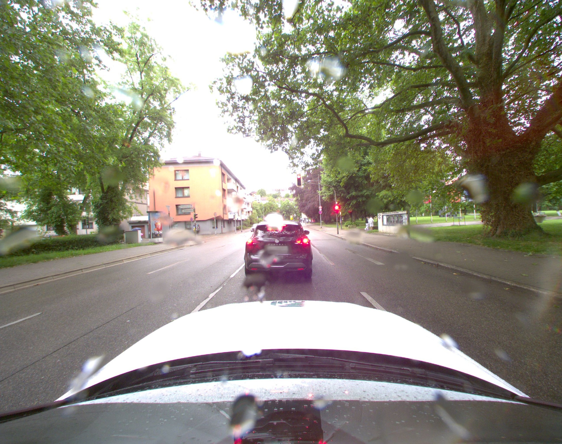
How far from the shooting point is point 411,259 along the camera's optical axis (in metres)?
8.27

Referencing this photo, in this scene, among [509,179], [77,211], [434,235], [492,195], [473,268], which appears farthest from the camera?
[77,211]

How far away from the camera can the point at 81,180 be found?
1982 centimetres

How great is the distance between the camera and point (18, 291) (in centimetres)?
604

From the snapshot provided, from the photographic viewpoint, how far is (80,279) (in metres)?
7.04

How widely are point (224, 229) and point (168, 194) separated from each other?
415 inches

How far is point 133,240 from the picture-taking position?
18664mm

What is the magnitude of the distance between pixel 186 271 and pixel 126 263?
4991mm

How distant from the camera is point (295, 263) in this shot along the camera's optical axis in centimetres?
518

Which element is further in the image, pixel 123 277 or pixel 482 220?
pixel 482 220

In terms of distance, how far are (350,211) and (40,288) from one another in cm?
3391

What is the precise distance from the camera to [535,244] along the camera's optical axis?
298 inches

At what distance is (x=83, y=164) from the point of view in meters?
7.87

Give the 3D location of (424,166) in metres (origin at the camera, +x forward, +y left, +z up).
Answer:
(18.15, -12.02, 4.63)

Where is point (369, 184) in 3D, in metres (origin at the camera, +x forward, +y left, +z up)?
(36.83, -14.80, 6.21)

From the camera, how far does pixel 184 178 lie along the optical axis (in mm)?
34184

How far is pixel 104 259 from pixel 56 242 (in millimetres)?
6480

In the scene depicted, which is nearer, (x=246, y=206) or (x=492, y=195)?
(x=492, y=195)

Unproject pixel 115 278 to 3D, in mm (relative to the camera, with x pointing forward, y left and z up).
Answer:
(6772, 5476, -1838)

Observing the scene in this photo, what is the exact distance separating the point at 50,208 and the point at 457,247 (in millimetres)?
28702

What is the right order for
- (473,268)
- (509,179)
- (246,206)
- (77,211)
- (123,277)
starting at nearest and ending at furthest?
(473,268)
(123,277)
(509,179)
(77,211)
(246,206)

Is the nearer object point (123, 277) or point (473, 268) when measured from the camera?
point (473, 268)

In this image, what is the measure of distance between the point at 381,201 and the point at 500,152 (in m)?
19.6
